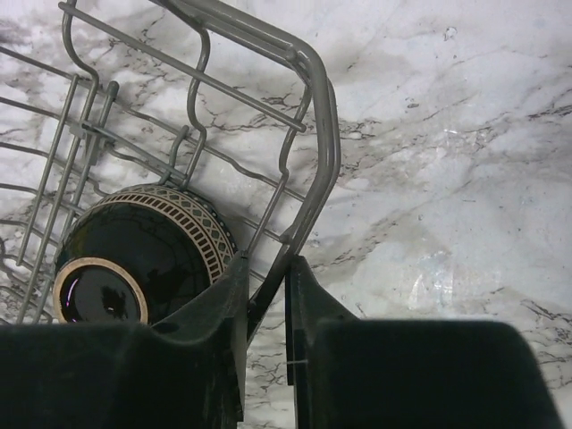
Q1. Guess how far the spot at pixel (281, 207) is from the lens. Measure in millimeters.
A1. About 226 mm

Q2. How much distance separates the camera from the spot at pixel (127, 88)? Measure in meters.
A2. About 0.231 m

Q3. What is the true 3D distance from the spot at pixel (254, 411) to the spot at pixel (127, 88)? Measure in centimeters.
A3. About 24.5 cm

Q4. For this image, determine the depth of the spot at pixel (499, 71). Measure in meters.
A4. About 0.190 m

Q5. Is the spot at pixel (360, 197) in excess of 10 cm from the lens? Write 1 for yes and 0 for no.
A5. 1

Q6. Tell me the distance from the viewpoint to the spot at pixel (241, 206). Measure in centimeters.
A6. About 23.0 cm

